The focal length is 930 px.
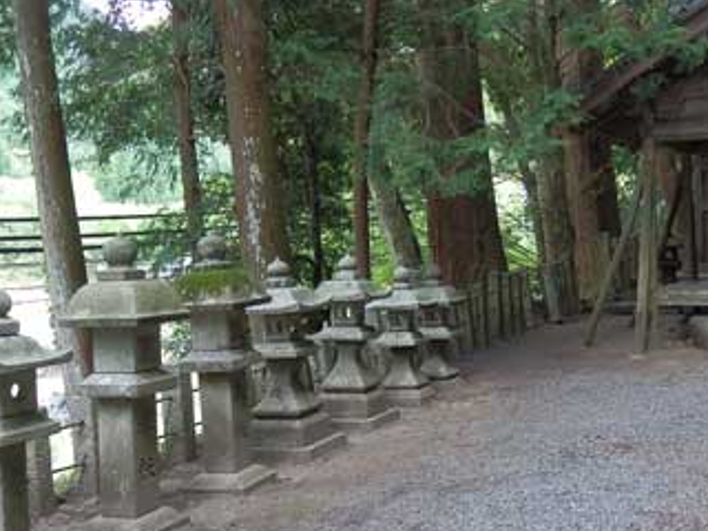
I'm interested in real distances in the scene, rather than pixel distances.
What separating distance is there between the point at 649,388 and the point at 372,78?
4947mm

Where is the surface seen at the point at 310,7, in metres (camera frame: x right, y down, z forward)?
(-0.52, -3.26, 11.81)

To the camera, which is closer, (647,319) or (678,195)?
(647,319)

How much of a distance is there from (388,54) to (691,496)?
8227mm

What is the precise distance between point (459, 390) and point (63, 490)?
167 inches

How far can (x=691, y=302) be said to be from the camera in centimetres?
1197

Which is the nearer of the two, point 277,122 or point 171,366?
point 171,366

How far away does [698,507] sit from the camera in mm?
5274

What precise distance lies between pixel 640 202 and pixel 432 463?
234 inches

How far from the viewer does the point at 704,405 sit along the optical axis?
804 cm

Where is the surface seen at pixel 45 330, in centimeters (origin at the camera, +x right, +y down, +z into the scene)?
(-741, 157, 2402)

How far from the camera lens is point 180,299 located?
616 centimetres

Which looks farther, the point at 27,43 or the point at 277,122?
the point at 277,122

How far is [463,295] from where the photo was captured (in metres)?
11.4

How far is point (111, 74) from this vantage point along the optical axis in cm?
1108

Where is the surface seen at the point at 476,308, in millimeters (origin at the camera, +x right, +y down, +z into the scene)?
(1699, 594, 12664)

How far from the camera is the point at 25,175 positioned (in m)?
48.1

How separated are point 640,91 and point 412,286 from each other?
13.0 ft

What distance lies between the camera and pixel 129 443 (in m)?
5.80

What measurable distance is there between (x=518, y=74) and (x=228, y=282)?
38.5 feet

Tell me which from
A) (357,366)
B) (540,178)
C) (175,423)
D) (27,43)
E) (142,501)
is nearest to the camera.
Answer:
(142,501)

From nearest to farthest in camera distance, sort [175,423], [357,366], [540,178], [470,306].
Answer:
1. [175,423]
2. [357,366]
3. [470,306]
4. [540,178]

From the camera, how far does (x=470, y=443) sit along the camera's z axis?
24.4 feet
